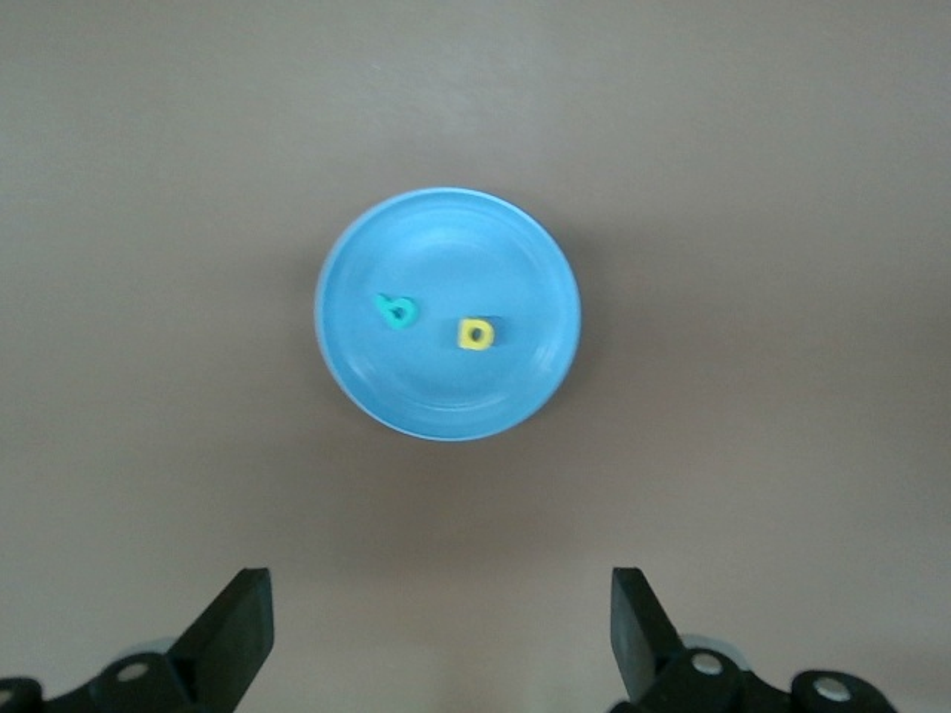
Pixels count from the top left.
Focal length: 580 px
**Is the blue plate at column 448, row 308 beyond where the jaws end up after a 60cm advance along their pointing direction? Write 1 for yes and 0 for no.**
0

**Need the vertical delta between the gripper's pointing axis and the blue plate at column 448, row 308 in gripper coordinates. Tell me briefly.**
8.0cm up in the tool frame.

